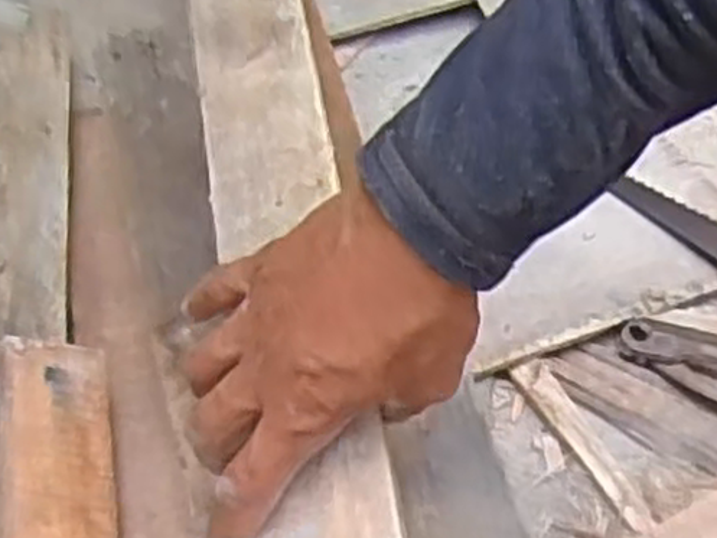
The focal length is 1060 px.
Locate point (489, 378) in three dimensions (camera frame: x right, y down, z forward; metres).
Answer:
(0.087, 0.072, 0.698)

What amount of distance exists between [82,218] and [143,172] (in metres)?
0.096

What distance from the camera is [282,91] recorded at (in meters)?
0.561

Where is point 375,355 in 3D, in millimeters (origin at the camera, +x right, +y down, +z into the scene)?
(7, 33, 404)

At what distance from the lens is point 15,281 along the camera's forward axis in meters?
0.664

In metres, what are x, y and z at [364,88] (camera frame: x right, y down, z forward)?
(0.005, -0.153, 0.897)

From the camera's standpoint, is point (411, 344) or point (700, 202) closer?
point (411, 344)

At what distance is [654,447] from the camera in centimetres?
66.6

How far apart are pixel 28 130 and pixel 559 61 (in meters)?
0.477

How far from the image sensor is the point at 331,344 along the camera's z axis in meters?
0.408

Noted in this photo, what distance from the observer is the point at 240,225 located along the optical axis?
52.3 centimetres

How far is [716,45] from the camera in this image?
1.099 ft

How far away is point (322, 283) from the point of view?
0.412m

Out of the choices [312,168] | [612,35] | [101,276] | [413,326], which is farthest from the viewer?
[101,276]

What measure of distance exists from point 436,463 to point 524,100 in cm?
23.3

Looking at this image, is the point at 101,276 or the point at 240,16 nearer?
the point at 240,16

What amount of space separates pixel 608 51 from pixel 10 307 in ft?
1.437

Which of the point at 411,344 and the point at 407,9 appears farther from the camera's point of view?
the point at 407,9

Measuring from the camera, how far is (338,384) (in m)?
0.410

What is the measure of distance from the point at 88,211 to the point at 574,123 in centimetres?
46.0

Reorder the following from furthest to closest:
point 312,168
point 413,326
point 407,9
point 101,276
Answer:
point 407,9 → point 101,276 → point 312,168 → point 413,326

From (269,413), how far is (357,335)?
0.159 feet

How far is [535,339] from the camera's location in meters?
0.700
